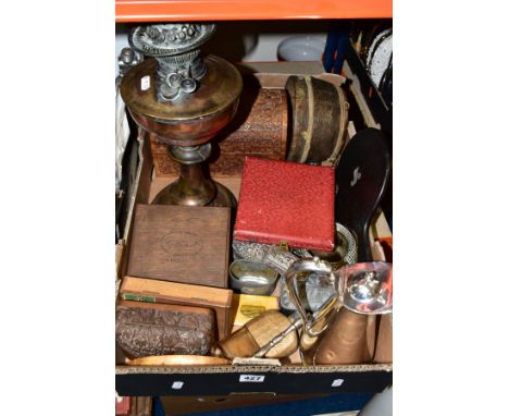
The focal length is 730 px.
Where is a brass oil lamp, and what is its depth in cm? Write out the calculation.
Pixel: (182, 104)
Edges: (166, 25), (201, 204)
Apparent size = sqrt((201 - 166)^2 + (204 - 25)^2) = 182 px
Physical size: about 26.8 cm
Depth = focal length * physical size / apparent size = 730 * 26.8 / 182 = 107.5 cm
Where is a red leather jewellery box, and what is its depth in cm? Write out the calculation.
Pixel: (286, 204)
Edges: (240, 191), (333, 218)
Apparent size = sqrt((333 - 240)^2 + (218 - 191)^2) = 97 px
Physical size: about 16.3 cm
Depth = focal length * physical size / apparent size = 730 * 16.3 / 97 = 122.7 cm
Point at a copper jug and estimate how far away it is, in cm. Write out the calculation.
Pixel: (348, 304)
Edges: (329, 363), (356, 264)
Apparent size = sqrt((356 - 329)^2 + (363 - 264)^2) = 103 px
Physical size: about 14.1 cm
Depth = focal length * physical size / apparent size = 730 * 14.1 / 103 = 99.9 cm
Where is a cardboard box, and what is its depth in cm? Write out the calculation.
Pixel: (236, 374)
Edges: (141, 132), (275, 393)
Apparent size = sqrt((275 - 141)^2 + (393 - 132)^2) = 293 px
Physical size: about 42.4 cm
Depth = focal length * physical size / apparent size = 730 * 42.4 / 293 = 105.6 cm
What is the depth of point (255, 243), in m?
1.21
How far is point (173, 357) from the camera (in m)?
1.06
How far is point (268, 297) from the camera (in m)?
1.24
